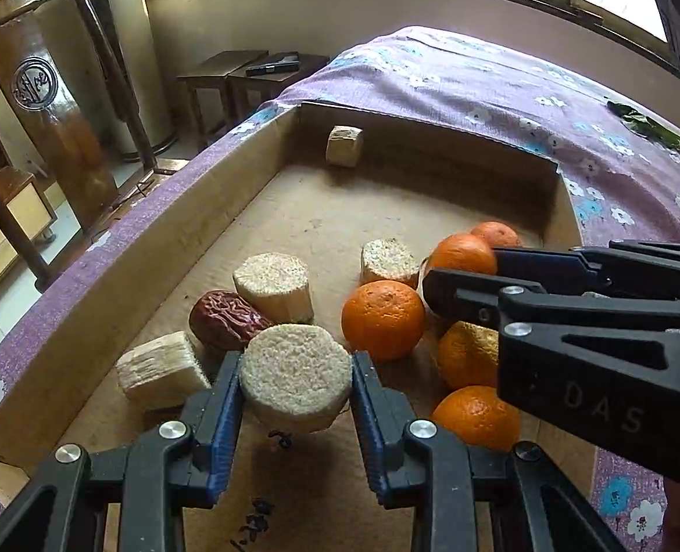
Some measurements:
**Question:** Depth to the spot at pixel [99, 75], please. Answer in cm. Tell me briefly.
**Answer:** About 121.8 cm from the camera.

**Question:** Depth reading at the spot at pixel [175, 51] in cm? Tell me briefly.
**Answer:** Looks like 146.9 cm.

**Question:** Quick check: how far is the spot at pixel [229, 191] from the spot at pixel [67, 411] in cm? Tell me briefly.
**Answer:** Just about 15.3 cm.

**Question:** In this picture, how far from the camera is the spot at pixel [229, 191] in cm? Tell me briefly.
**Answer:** 20.4 cm from the camera.

